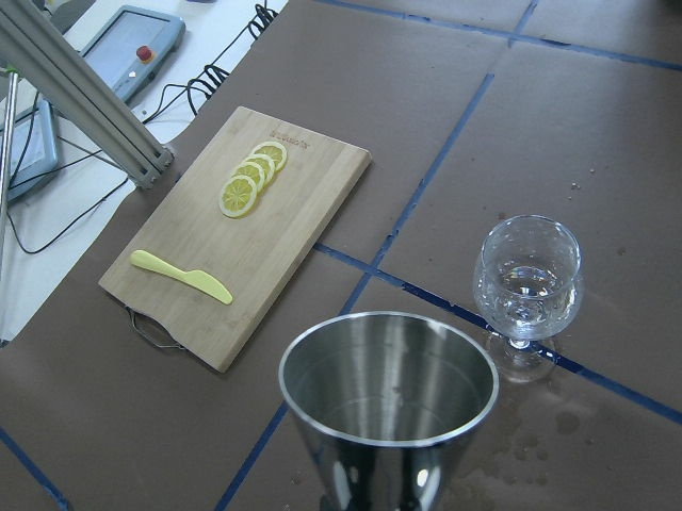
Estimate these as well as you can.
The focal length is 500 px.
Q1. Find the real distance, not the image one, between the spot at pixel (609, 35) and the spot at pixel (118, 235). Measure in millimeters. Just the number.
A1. 719

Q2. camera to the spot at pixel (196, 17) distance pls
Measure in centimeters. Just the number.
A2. 110

